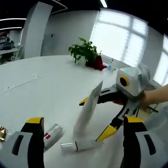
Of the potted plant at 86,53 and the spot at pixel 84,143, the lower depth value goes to the spot at pixel 84,143.
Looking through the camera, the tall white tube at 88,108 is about 118 millimetres away.
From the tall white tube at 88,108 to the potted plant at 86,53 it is 789 millimetres.
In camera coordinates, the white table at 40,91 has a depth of 327 millimetres.
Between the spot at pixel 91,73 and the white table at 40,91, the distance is 533 millimetres.
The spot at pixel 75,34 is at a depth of 2227 millimetres.
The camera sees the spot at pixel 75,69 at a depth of 734 millimetres.
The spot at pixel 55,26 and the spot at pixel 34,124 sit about 3634 millimetres from each other.
